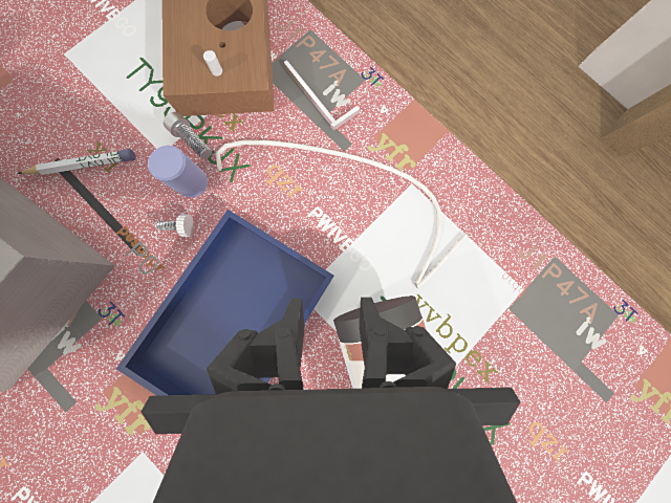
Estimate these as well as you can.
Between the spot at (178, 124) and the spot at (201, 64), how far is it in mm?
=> 53
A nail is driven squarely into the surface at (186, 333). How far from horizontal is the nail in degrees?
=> 90
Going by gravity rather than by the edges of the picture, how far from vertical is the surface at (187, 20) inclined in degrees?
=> 90
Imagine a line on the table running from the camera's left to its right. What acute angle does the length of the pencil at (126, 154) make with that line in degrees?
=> 11
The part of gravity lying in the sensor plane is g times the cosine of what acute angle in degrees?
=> 82
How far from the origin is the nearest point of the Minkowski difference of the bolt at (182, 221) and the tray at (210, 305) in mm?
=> 18
